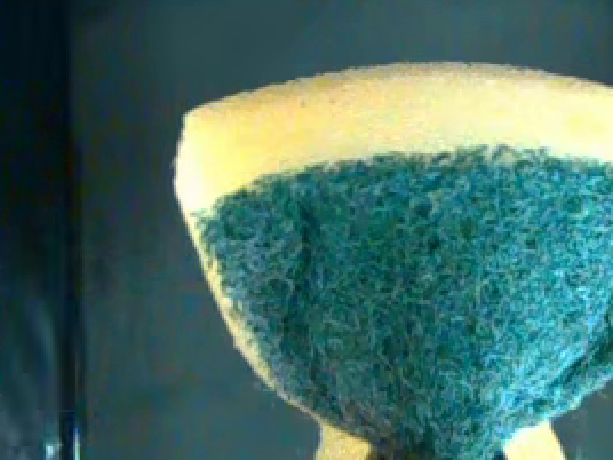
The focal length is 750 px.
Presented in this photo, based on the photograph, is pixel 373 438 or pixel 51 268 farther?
pixel 51 268

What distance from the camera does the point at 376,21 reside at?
205 millimetres

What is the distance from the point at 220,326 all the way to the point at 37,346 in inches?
1.77

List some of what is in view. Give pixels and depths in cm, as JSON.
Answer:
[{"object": "sponge", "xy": [454, 278], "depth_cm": 7.0}, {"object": "black tray", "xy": [19, 248], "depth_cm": 19.1}]

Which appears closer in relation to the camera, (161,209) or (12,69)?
(12,69)

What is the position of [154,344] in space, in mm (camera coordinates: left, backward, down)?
(40, -217, 31)

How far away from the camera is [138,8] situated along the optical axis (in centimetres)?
21.1

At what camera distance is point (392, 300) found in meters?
0.072

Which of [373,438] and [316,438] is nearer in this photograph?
[373,438]

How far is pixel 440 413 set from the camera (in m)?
0.073

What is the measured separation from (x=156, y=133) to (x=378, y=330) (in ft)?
0.499

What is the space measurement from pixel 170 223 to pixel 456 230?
154mm

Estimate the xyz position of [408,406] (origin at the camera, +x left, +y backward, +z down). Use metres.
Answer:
(-0.010, -0.074, 0.017)

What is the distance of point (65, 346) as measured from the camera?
214 mm

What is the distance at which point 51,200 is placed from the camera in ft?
0.677

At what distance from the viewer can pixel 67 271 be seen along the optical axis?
0.704 ft

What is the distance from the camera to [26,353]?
19.5 cm

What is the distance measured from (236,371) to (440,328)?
150 millimetres
